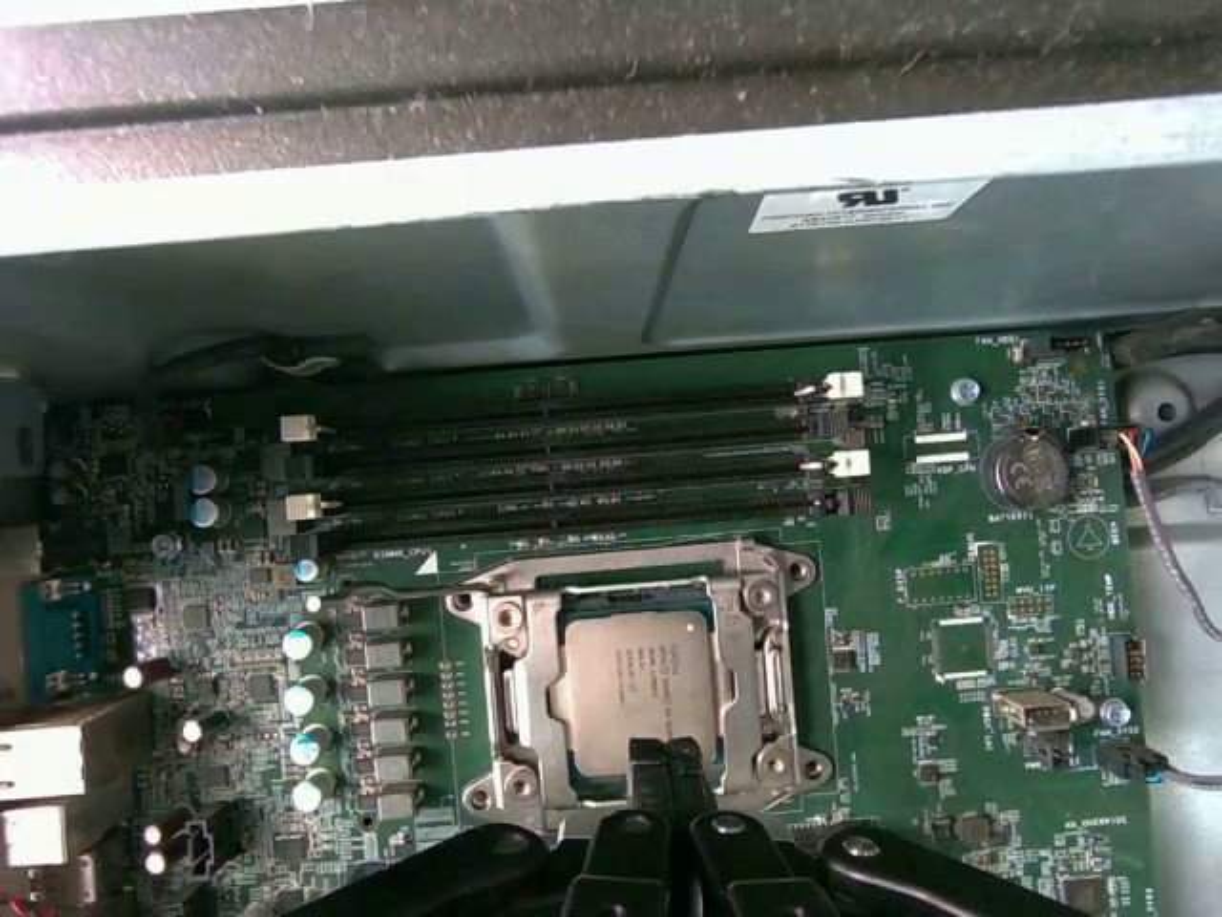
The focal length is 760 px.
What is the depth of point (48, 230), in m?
0.06
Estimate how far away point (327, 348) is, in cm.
18.8
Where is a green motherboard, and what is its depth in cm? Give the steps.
Location: (940, 564)
Endpoints: (38, 670), (1133, 621)
Size in the image = sqrt((1133 - 38)^2 + (670 - 621)^2) = 1096 px
Real size ≈ 30.4 cm
Depth = focal length * real size / size in the image = 760 * 30.4 / 1096 = 21.1 cm
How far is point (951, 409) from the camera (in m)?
0.21
